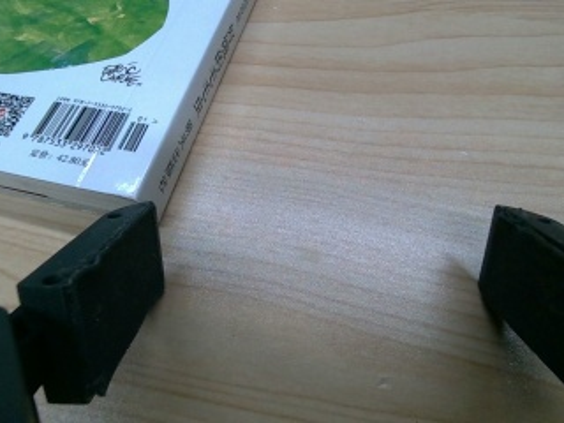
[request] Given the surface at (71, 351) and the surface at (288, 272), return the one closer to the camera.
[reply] The surface at (71, 351).
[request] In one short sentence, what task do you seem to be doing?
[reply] I can't tell for sure, but I may be about to pick up or move the book nearby.
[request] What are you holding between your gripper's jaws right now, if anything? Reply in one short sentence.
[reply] I'm not holding anything; my jaws are open with only the bare surface visible between them.
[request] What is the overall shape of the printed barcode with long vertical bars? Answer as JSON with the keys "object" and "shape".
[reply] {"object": "barcode", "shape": "rectangular"}
